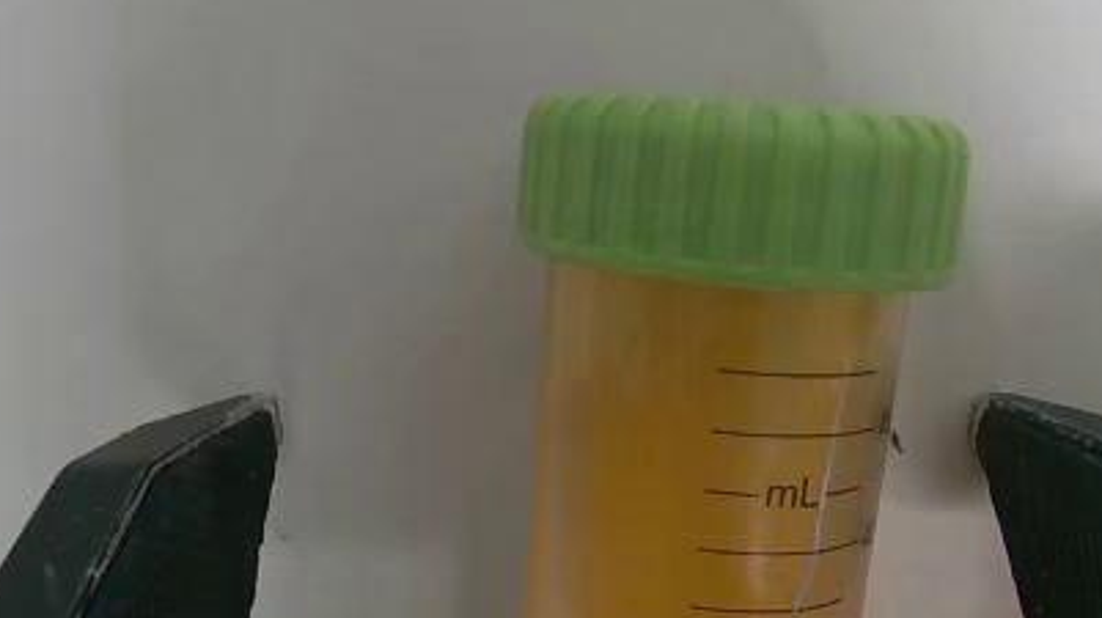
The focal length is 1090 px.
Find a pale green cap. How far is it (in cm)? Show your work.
Position in the image: (702, 190)
Edge pixels: (520, 177), (959, 209)
Span in pixels = √((959 - 520)² + (209 - 177)²) = 440 px
Physical span ≈ 3.4 cm
Depth = focal length × physical span / span in pixels = 1090 × 3.4 / 440 = 8.4 cm
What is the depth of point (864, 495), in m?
0.089
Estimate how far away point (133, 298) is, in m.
0.103
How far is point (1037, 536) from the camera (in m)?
0.087
